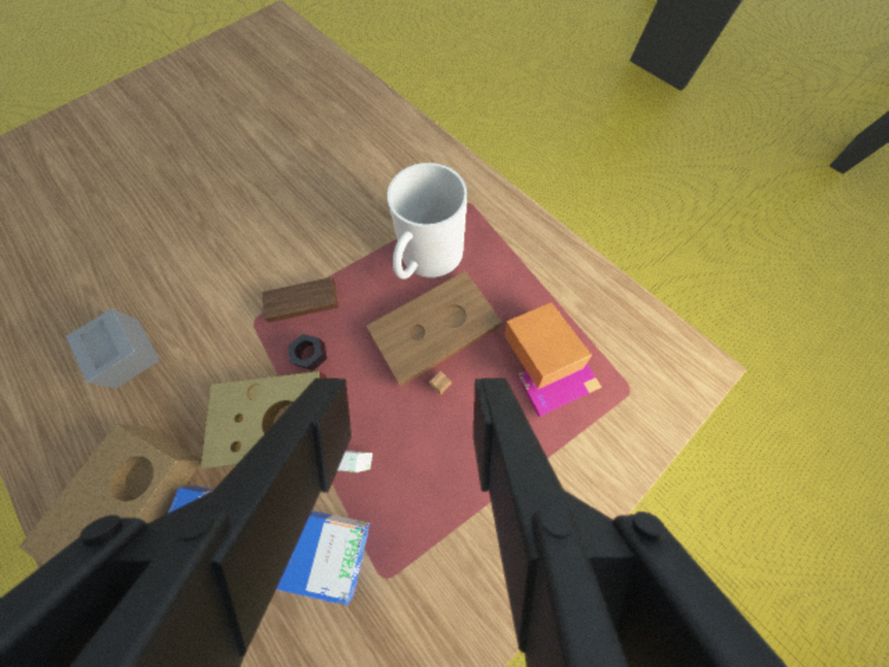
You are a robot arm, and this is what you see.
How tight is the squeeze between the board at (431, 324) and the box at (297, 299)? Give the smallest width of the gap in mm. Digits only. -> 54
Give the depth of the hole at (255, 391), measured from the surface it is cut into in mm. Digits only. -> 4
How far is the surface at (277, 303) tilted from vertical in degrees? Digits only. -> 90
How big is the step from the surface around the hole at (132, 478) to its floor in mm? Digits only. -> 17
